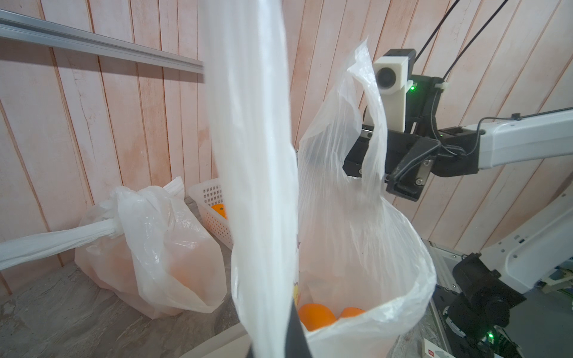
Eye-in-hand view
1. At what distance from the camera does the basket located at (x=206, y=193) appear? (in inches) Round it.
21 inches
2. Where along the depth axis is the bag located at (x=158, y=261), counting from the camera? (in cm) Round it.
26 centimetres
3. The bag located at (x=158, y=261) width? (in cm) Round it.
23 centimetres
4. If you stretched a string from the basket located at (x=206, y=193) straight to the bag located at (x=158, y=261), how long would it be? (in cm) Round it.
28 centimetres
